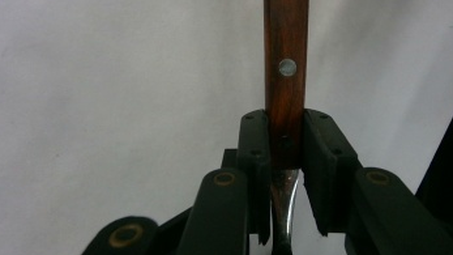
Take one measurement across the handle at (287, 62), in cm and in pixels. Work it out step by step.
True size ≈ 1.2 cm
Edge pixels: (265, 62), (306, 62)
Size in the image = 306 − 265 = 41 px
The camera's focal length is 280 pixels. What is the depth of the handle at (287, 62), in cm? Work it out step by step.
Depth = focal length × true size ÷ size in the image = 280 × 1.2 ÷ 41 = 8.2 cm
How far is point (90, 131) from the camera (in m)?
0.119
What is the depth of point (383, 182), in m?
0.066
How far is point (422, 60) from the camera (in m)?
0.147
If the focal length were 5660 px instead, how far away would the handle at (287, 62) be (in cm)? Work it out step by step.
Depth = focal length × true size ÷ size in the image = 5660 × 1.2 ÷ 41 = 165.7 cm
